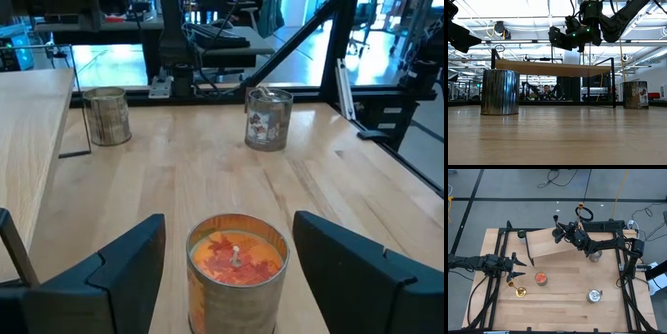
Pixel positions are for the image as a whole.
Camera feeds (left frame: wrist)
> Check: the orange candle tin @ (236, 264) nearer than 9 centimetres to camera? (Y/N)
N
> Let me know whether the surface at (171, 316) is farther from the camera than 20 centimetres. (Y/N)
Y
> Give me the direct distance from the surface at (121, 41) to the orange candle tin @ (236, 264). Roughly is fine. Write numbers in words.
ninety-seven centimetres
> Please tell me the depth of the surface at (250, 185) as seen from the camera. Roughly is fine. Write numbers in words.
forty-six centimetres
